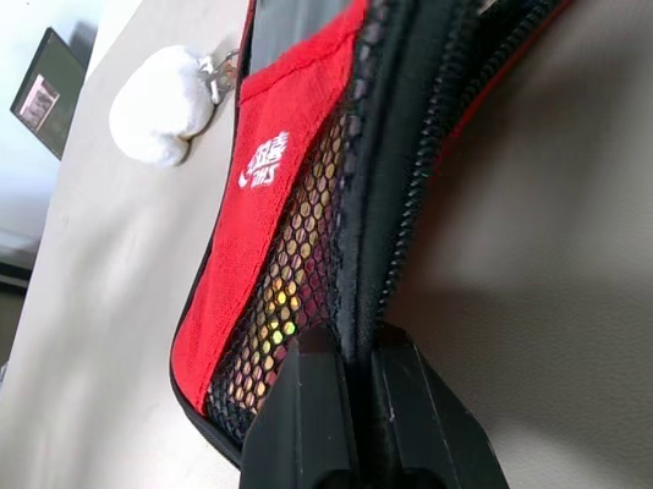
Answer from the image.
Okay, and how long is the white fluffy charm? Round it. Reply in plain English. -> I'd guess 7 cm.
